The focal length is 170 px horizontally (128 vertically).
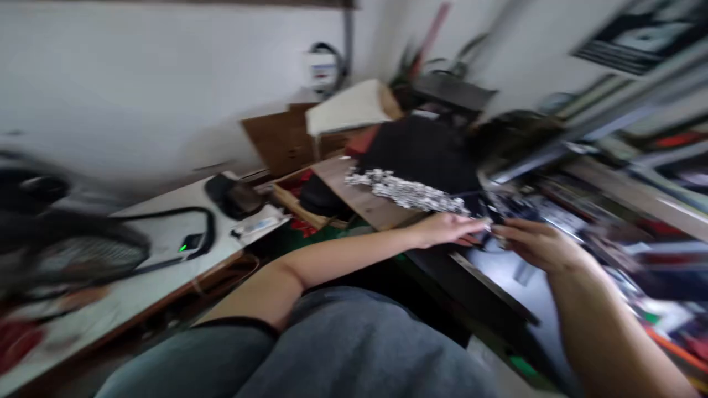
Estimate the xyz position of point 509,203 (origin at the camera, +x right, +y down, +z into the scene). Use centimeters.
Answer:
(37.6, 2.3, 43.5)

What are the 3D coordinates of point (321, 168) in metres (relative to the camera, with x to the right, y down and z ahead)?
(-0.096, -0.090, 0.419)

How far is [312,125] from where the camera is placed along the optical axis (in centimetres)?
68.7

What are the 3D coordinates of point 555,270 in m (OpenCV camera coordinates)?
(0.274, 0.138, 0.243)

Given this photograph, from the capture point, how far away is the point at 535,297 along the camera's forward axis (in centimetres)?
31.0

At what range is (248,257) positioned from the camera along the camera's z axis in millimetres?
759

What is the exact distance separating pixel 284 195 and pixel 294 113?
0.567 m

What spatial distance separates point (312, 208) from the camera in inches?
27.04

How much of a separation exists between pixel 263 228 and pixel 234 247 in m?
0.130

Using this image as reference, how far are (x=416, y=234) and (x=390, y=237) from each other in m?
0.039

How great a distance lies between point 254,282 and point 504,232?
391 millimetres

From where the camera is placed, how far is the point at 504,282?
1.070 ft

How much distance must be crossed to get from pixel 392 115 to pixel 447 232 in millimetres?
703

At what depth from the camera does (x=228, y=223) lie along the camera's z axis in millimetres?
684

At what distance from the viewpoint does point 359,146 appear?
425 millimetres

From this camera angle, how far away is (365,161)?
39.5 centimetres

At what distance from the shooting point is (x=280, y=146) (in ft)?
3.180
